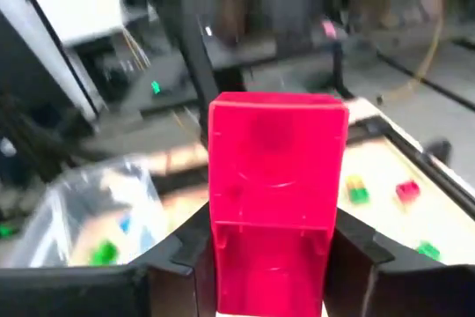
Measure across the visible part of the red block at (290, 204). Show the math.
Physical size ≈ 3.3 cm
Edges: (210, 202), (336, 206)
Size in pixels = √((336 - 210)² + (206 - 202)²) = 126 px
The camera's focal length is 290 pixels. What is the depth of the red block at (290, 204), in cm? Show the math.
Depth = focal length × physical size / size in pixels = 290 × 3.3 / 126 = 7.6 cm
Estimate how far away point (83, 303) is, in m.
0.036
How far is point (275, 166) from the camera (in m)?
0.072
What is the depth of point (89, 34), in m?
2.760
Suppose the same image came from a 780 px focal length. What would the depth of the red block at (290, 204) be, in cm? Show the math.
Depth = focal length × physical size / size in pixels = 780 × 3.3 / 126 = 20.4 cm
